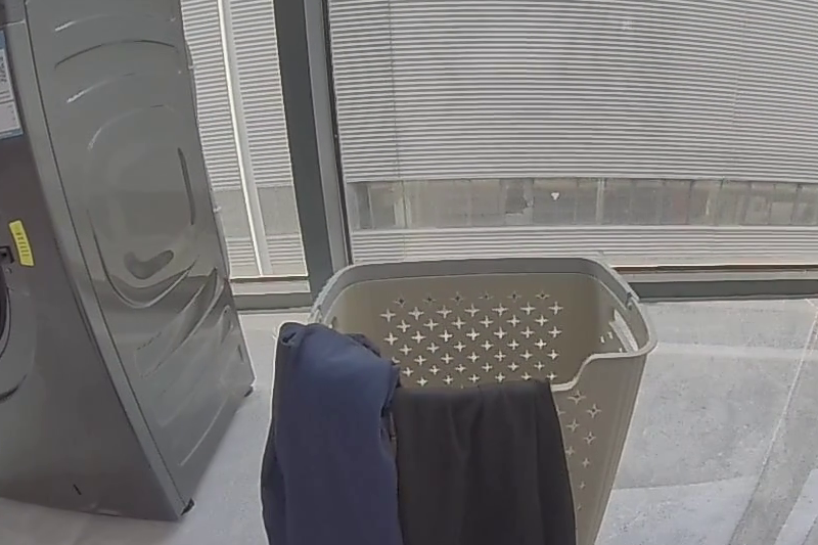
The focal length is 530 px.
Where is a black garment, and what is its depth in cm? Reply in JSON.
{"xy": [481, 456], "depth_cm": 53.1}
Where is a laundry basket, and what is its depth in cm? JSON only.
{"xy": [467, 320], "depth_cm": 76.8}
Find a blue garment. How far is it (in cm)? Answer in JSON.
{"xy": [330, 446], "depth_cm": 49.5}
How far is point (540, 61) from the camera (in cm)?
116.7
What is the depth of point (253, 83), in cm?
112.9
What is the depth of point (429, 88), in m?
1.188
